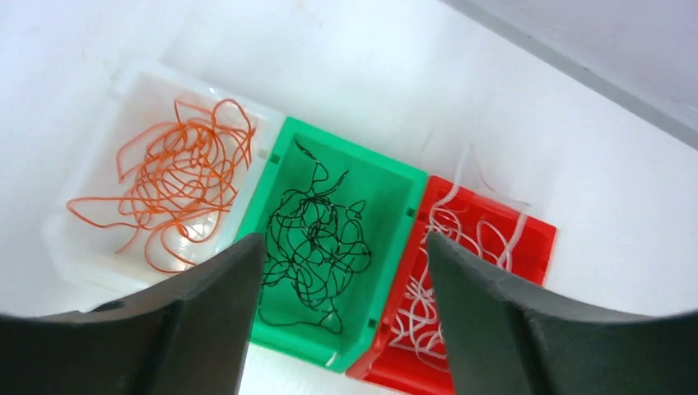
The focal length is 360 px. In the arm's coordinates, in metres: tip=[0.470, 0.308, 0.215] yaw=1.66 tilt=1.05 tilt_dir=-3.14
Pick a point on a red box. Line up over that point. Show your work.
Red box: at (388, 365)
Where the gripper would land: (316, 247)
Error right in the picture ≈ 0.060 m
Error up in the picture ≈ -0.100 m
Picture right, in the arm's axes = (cos(yaw), sin(yaw)) = (cos(1.66), sin(1.66)) = (-0.089, 0.996)
Picture up, in the arm's axes = (-sin(yaw), cos(yaw)) = (-0.996, -0.089)
Move = error right × picture right + error up × picture up = 0.060 × (-0.089, 0.996) + (-0.100) × (-0.996, -0.089) = (0.094, 0.069) m
Target = tip + move = (0.470, 0.308) + (0.094, 0.069) = (0.564, 0.377) m
Distance to move = √(0.094² + 0.069²) = 0.117 m
Lined up already (within 0.02 m)? 0.117 ≥ 0.02, so no
